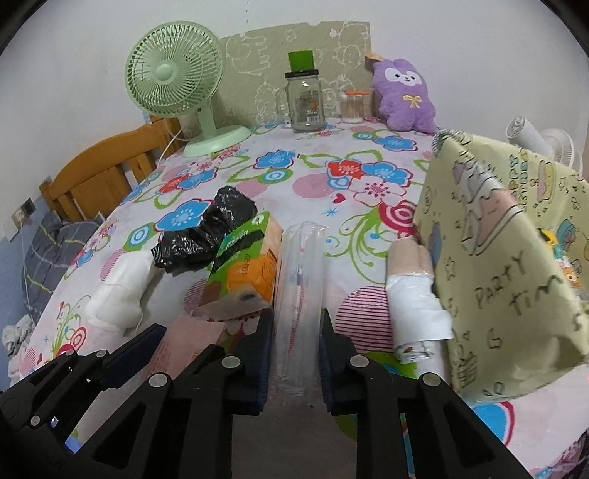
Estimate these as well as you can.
How much distance lies between the surface at (432, 84) and the surface at (437, 412), point to point? Answer in a sentence. The segment joining the surface at (432, 84) and the surface at (437, 412) has a length of 72.2 centimeters.
How much distance lies between the surface at (430, 148) and the surface at (103, 363), point to point? Answer in a sentence. The segment joining the surface at (430, 148) and the surface at (103, 363) has a length of 49.9 centimeters.
How much distance lies between the surface at (151, 141) and the surface at (273, 104), point to point? Answer in a sentence. The segment joining the surface at (151, 141) and the surface at (273, 104) has a length of 38.2 centimeters.
Tell me the distance from the viewpoint to the surface at (485, 291). Answer in a sentence. The image puts the surface at (485, 291) at a depth of 7.8 centimeters.
Assess if the surface at (151, 141) is at a larger distance from the camera than the surface at (432, 84). True or false? True
I need to know: is the surface at (430, 148) over 20 centimeters from the camera? True or false? True
